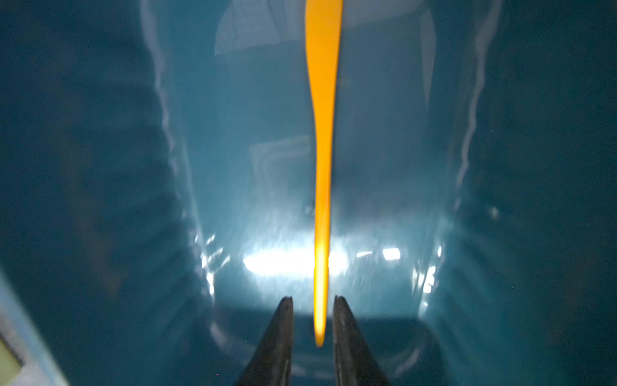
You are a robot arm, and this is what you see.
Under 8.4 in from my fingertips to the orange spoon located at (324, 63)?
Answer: yes
